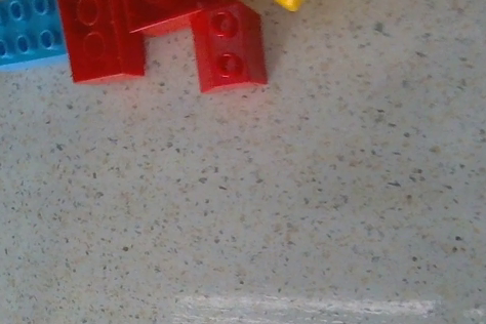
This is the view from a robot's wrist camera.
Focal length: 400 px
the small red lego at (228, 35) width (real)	1.2 inches
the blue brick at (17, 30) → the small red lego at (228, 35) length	4.9 inches
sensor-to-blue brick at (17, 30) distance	8.3 inches
